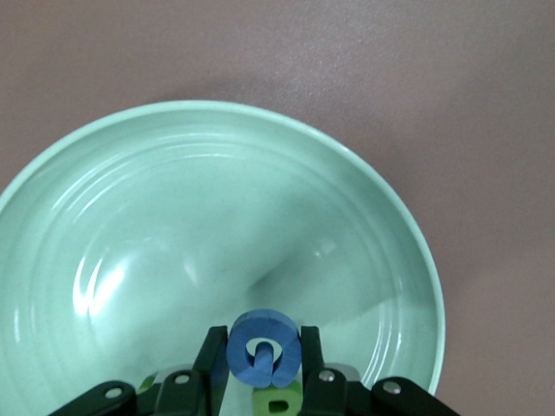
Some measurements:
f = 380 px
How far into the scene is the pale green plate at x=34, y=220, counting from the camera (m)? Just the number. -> 0.16
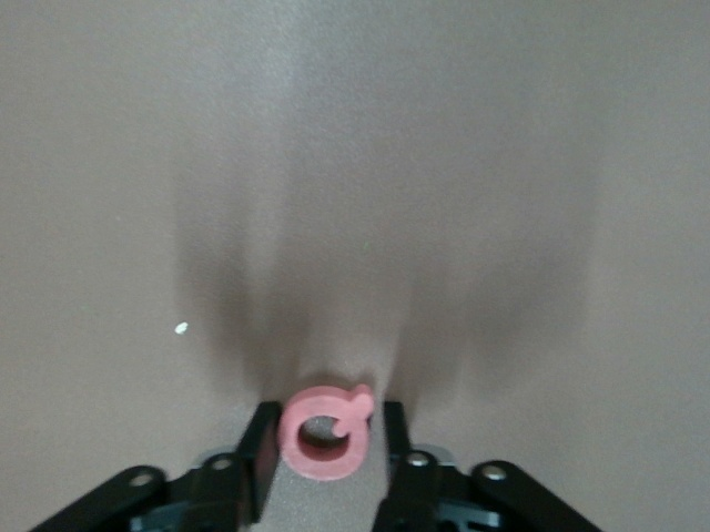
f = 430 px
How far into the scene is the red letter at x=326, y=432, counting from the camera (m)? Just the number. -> 0.16
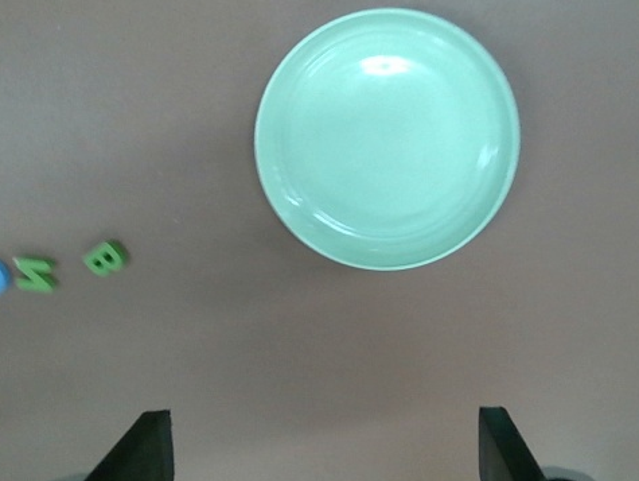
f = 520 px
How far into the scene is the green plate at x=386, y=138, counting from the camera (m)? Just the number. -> 0.41
